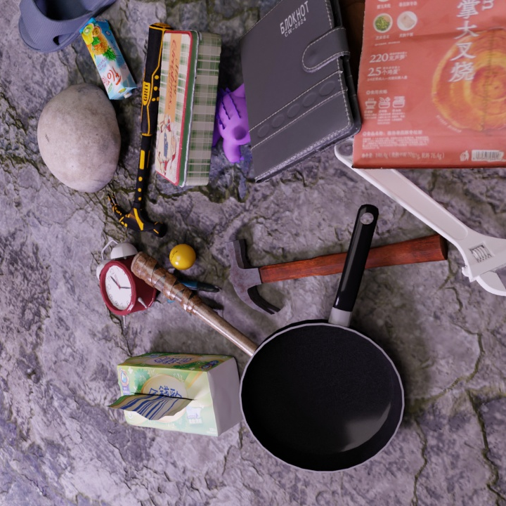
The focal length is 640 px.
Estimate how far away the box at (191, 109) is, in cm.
89.5
